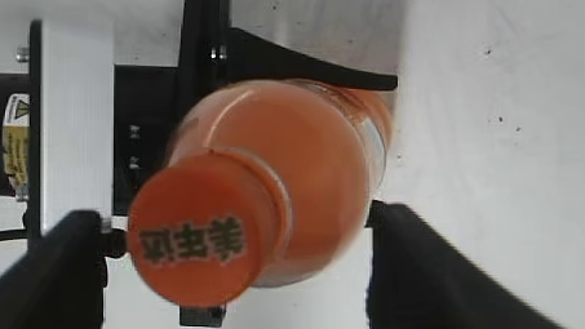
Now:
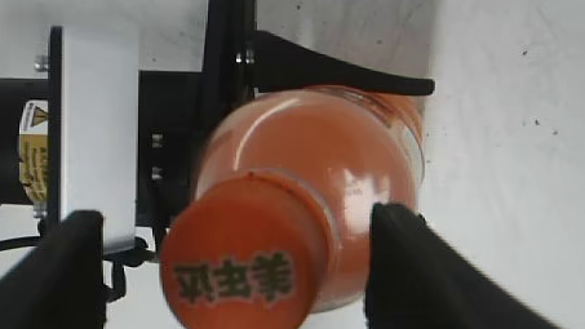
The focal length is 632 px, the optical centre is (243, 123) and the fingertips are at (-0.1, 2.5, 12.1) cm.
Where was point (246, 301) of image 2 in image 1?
[203, 260]
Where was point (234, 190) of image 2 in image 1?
[194, 163]
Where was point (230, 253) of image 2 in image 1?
[189, 218]
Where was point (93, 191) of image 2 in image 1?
[72, 177]
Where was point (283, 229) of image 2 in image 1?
[236, 196]
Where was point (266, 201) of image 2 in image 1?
[222, 173]
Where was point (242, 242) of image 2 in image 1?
[200, 209]
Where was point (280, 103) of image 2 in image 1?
[246, 92]
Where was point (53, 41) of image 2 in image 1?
[33, 34]
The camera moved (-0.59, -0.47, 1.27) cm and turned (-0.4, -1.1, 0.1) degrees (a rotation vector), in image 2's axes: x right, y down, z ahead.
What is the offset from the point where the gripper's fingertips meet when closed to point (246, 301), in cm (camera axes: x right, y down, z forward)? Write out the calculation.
Match in image 1: (203, 260)
Lens distortion: small
With the camera's turn undone = (203, 260) rotated by (0.4, 1.1, -0.1) degrees = (215, 255)
Parallax in y = 255 − 301 = -46 px
Pixels from centre = 255 − 123 = 132 px
Depth = (focal length × move down − pixels from centre × move ahead) ÷ parallax = (632 × (-0.47) − 132 × 1.27) ÷ (-46) = (-297.04 − 167.64) ÷ (-46) = -464.68 ÷ (-46) = 10.1 cm
Right of the camera = (x − centre x) × depth ÷ focal length = (246 − 243) × 10.1 ÷ 632 = 0.0 cm
Down from the camera = (y − centre y) × depth ÷ focal length = (301 − 123) × 10.1 ÷ 632 = 2.8 cm
From the fingertips = (right, down, depth) − fingertips = (0.0, 2.8, 10.1) − (-0.1, 2.5, 12.1) = (0.1, 0.3, -2.0) cm
Between the fingers? yes
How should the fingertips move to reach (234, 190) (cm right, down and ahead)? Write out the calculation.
Match in image 1: (194, 163)
Lens distortion: small
With the camera's turn undone = (194, 163) rotated by (0.4, 1.1, -0.1) degrees = (206, 159)
Parallax in y = 159 − 190 = -31 px
Pixels from centre = 159 − 123 = 36 px
Depth = (focal length × move down − pixels from centre × move ahead) ÷ parallax = (632 × (-0.47) − 36 × 1.27) ÷ (-31) = (-297.04 − 45.72) ÷ (-31) = -342.76 ÷ (-31) = 11.1 cm
Right of the camera = (x − centre x) × depth ÷ focal length = (234 − 243) × 11.1 ÷ 632 = -0.2 cm
Down from the camera = (y − centre y) × depth ÷ focal length = (190 − 123) × 11.1 ÷ 632 = 1.2 cm
From the fingertips = (right, down, depth) − fingertips = (-0.2, 1.2, 11.1) − (-0.1, 2.5, 12.1) = (-0.1, -1.3, -1.0) cm
Between the fingers? maybe
